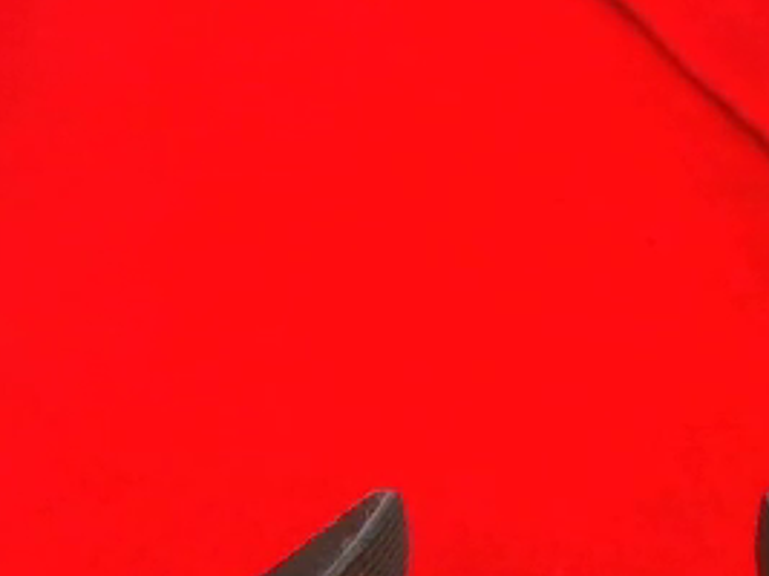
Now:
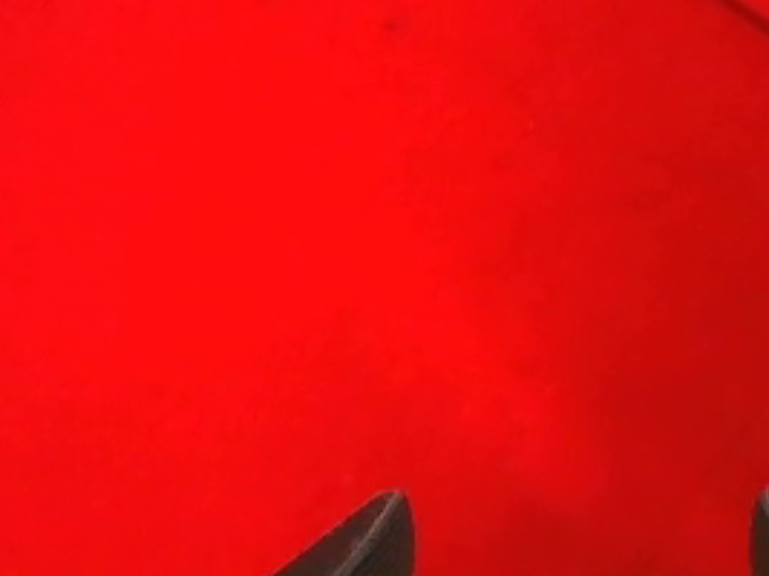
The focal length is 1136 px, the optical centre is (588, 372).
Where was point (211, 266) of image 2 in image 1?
[458, 296]
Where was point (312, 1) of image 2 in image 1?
[567, 122]
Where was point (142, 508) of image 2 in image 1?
[367, 476]
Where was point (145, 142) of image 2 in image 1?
[417, 199]
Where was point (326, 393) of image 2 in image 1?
[541, 400]
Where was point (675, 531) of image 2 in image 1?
out of view
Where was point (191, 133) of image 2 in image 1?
[456, 198]
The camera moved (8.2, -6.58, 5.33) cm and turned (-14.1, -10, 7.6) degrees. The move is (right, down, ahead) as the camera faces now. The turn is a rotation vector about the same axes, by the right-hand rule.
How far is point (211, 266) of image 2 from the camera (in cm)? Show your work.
Match in image 1: (458, 296)
Lens distortion: small
Without the rotation = (458, 296) rotated by (14.1, 10, -7.6) degrees = (627, 11)
Disparity in x = 627 - 211 = 416 px
Pixels from centre = 627 - 588 = 39 px
Depth = (focal length * move right - pixels from centre * move ahead) / disparity = (1136 * 8.2 - 39 * 5.33) / 416 = (9315.2 - 207.87) / 416 = 9107.33 / 416 = 21.9 cm
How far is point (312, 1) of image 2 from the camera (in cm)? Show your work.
Match in image 1: (567, 122)
Lens distortion: small
Without the rotation = (567, 122) rotated by (14.1, 10, -7.6) degrees = (718, -207)
Disparity in x = 718 - 312 = 406 px
Pixels from centre = 718 - 588 = 130 px
Depth = (focal length * move right - pixels from centre * move ahead) / disparity = (1136 * 8.2 - 130 * 5.33) / 406 = (9315.2 - 692.9) / 406 = 8622.3 / 406 = 21.2 cm
